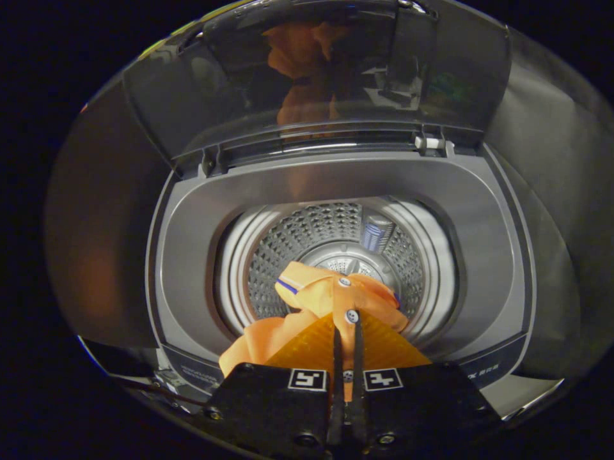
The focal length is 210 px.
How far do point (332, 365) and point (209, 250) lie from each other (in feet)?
0.718

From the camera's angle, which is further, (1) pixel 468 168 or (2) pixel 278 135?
(2) pixel 278 135

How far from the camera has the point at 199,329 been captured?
170 millimetres

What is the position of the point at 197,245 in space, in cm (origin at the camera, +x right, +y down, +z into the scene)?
(-13.7, 2.0, 22.6)

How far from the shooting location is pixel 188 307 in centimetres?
18.2

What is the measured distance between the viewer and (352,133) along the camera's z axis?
18.1 cm

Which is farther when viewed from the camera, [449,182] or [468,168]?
[449,182]

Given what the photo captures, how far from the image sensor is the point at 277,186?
227mm

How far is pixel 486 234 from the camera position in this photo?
0.137 metres

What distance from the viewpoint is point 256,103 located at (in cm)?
15.3

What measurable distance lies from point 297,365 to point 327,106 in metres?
0.218

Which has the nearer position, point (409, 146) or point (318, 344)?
point (318, 344)

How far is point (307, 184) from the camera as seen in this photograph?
0.221m

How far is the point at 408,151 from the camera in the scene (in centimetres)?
17.5

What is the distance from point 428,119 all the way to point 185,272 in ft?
1.043

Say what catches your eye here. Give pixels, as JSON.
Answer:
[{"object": "drum", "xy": [313, 239]}, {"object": "orange shirt", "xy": [319, 297]}, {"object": "lid", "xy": [319, 76]}, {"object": "washer", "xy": [485, 243]}]

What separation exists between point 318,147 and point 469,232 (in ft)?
0.617

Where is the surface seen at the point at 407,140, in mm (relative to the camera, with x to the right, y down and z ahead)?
(98, -108, 176)
